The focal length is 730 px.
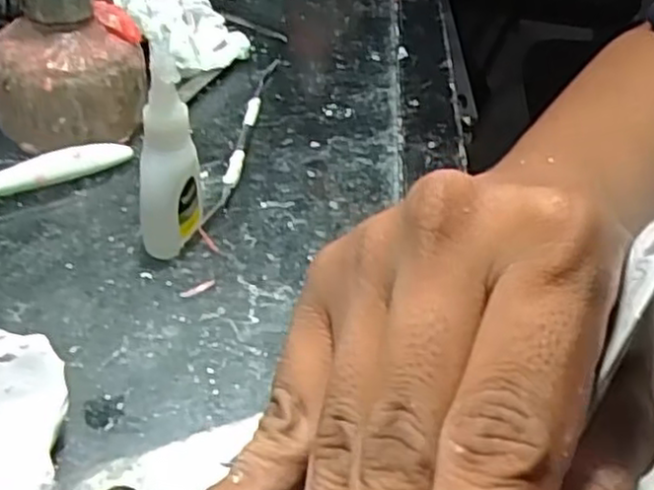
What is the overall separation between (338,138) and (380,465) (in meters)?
0.26

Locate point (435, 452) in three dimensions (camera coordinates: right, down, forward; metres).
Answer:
(0.020, 0.039, 0.140)

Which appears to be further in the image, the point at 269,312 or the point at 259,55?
the point at 259,55

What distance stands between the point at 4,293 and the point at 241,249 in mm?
95

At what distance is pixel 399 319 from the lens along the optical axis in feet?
0.50

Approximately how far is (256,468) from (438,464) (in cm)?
4.7

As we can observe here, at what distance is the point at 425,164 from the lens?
37.9 centimetres

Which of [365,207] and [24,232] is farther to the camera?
[365,207]

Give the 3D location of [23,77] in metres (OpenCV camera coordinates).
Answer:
(-0.139, -0.077, 0.326)

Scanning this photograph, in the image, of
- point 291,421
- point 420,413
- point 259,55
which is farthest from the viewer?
point 259,55

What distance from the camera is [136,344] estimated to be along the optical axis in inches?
10.37

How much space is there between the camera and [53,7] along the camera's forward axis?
0.33 meters

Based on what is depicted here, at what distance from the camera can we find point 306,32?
49.1 cm

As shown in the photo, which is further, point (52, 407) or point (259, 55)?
point (259, 55)

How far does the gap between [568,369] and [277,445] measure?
6.7cm

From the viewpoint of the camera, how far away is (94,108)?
339 millimetres

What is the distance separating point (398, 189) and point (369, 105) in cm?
8.0

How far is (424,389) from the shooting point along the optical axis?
0.14 m

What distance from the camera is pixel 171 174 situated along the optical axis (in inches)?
10.88

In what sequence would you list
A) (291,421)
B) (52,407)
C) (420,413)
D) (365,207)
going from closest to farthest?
(420,413)
(291,421)
(52,407)
(365,207)

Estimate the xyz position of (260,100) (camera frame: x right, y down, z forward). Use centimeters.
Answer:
(-3.6, -8.0, 39.9)

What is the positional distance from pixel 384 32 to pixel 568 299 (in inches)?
15.18

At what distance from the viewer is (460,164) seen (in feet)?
1.26
